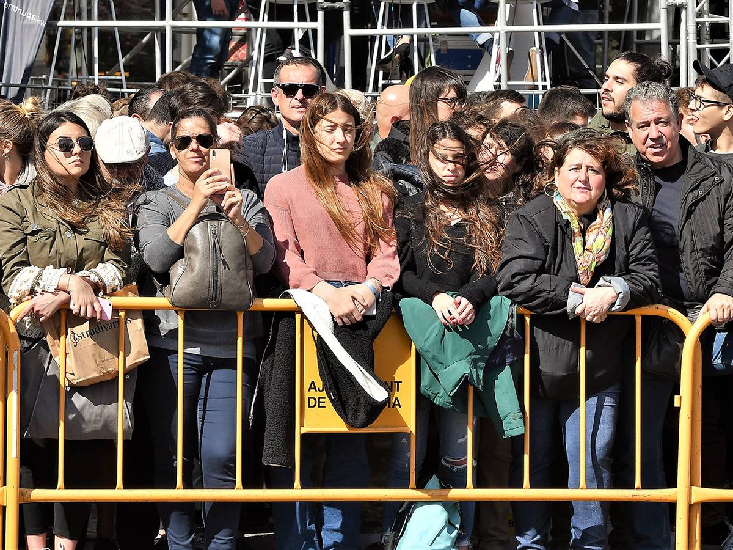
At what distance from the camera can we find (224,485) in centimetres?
923

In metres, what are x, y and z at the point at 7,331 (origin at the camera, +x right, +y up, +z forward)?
(-1.50, -0.24, 8.77)

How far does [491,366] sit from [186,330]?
1347mm

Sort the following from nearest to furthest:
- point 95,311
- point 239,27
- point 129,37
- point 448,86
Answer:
point 95,311
point 448,86
point 239,27
point 129,37

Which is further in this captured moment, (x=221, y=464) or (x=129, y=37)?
(x=129, y=37)

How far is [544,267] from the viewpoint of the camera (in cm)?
929

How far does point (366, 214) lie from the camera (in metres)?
9.44

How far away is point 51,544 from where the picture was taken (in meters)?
9.79

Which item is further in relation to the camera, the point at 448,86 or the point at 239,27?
the point at 239,27

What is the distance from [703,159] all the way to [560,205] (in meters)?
0.94

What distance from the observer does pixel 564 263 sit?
933 centimetres

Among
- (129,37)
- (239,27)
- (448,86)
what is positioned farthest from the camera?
(129,37)

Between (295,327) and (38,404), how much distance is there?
116 cm

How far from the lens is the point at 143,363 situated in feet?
30.5

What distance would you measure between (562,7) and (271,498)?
10.8 m

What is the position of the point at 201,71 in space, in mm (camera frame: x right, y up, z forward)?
(-1449, 1781, 18474)

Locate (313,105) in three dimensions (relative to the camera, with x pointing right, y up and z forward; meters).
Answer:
(-0.25, 0.78, 9.69)

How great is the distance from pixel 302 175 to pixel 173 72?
12.8 ft

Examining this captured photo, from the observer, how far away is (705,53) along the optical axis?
18.4 meters

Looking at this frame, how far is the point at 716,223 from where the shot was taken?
963cm

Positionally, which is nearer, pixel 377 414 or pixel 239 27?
pixel 377 414

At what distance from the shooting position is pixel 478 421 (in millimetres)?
9879

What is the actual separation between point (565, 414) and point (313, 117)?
1.77 metres
